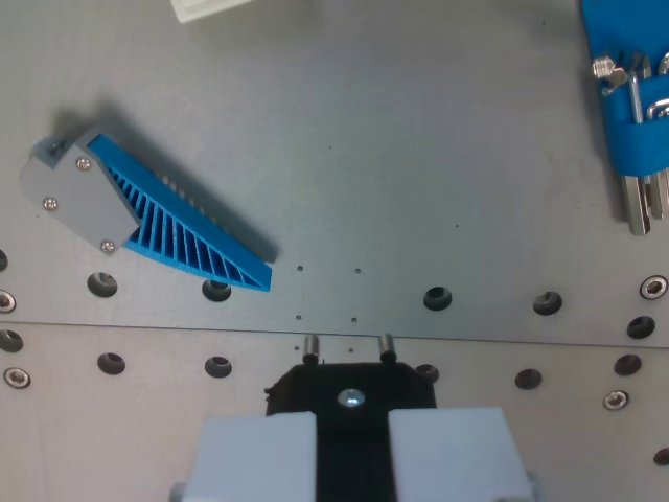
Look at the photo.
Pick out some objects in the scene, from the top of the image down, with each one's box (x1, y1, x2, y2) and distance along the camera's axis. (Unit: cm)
- blue tool holder: [582, 0, 669, 177], 32.5 cm
- blue tool holder: [88, 135, 272, 291], 35.6 cm

